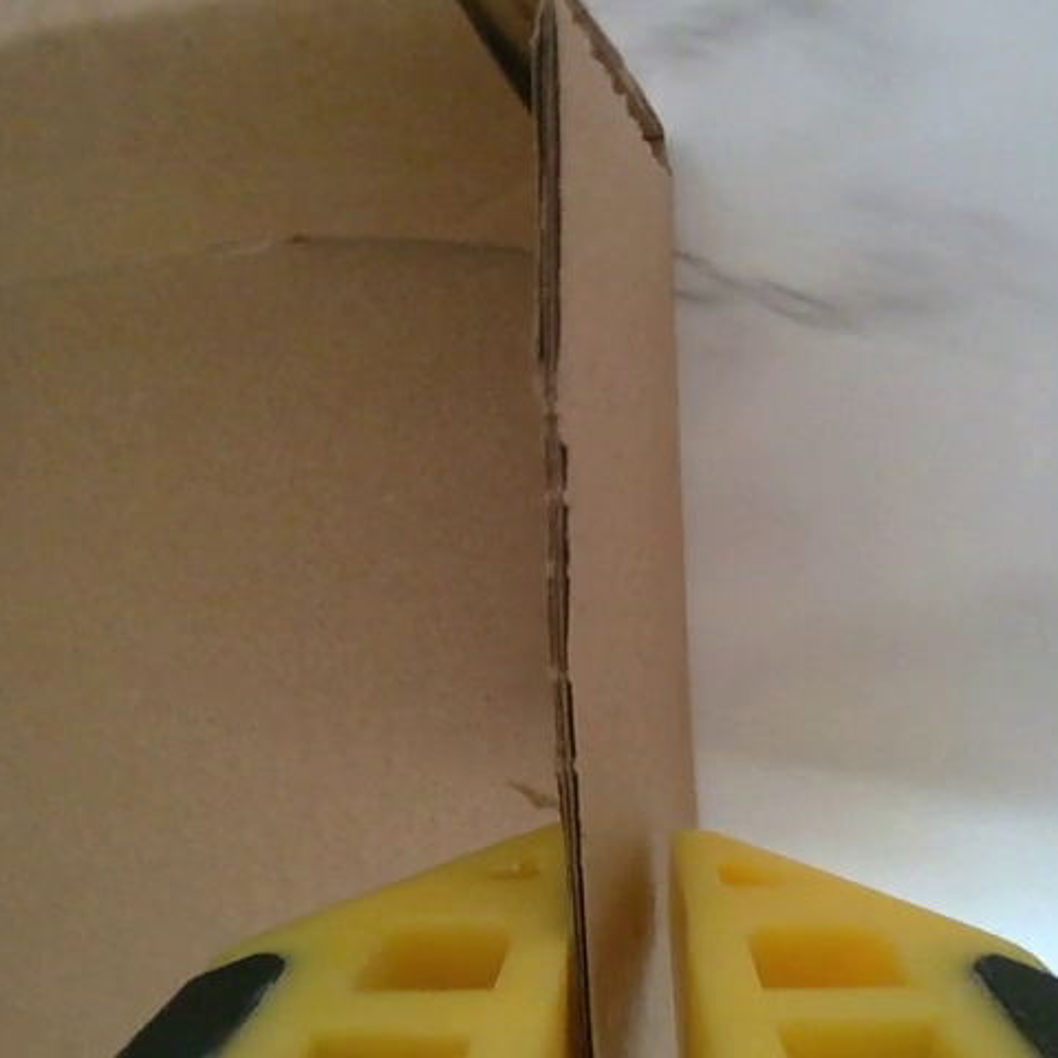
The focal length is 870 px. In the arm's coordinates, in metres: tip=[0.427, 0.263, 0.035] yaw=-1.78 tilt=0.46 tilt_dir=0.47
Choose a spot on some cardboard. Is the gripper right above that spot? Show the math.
Cardboard: pixel (303, 571)
Going straight down, the gripper lands at: (633, 871)
Error right in the picture: about -0.053 m
Error up in the picture: about 0.029 m
Picture right, in the arm's axes = (cos(yaw), sin(yaw)) = (cos(-1.78), sin(-1.78)) = (-0.208, -0.978)
Picture up, in the arm's axes = (-sin(yaw), cos(yaw)) = (0.978, -0.208)
Move = error right * picture right + error up * picture up = -0.053 * (-0.208, -0.978) + 0.029 * (0.978, -0.208) = (0.039, 0.046) m
New position = tip + move = (0.427, 0.263) + (0.039, 0.046) = (0.466, 0.309) m
Length of the move = sqrt(0.039^2 + 0.046^2) = 0.060 m
Lined up (within 0.02 m)? 0.060 >= 0.02, so no
